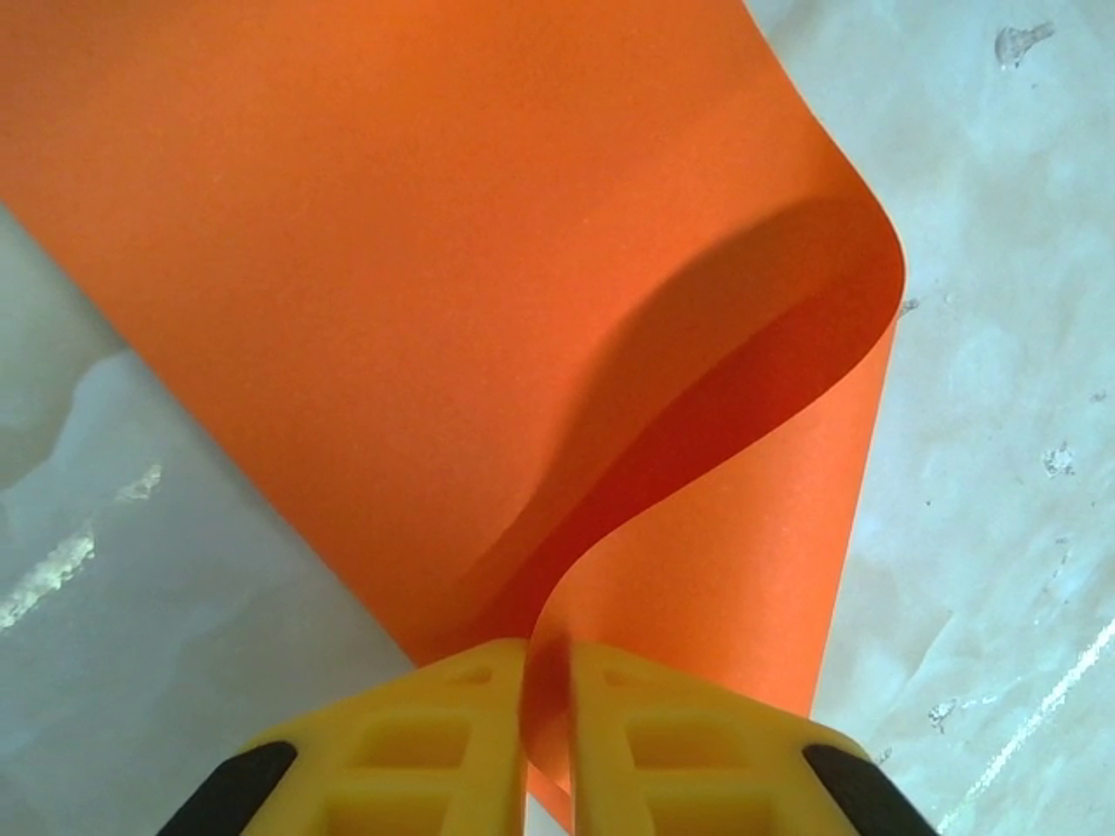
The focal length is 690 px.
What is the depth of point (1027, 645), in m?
0.141
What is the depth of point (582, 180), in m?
0.095
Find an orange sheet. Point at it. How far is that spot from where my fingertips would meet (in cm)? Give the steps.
Where the fingertips would meet: at (552, 674), depth ≈ 9.4 cm
Orange sheet: at (520, 286), depth ≈ 9.4 cm
Ahead = object depth - fingertip depth = 9.4 - 9.4 = 0.0 cm
Right of the fingertips ≈ -0.4 cm
Down from the fingertips ≈ -5.3 cm
Total distance = sqrt(ahead^2 + right^2 + down^2) = sqrt(0.0^2 + (-0.4)^2 + (-5.3)^2) = 5.3 cm
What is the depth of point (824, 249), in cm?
10.6
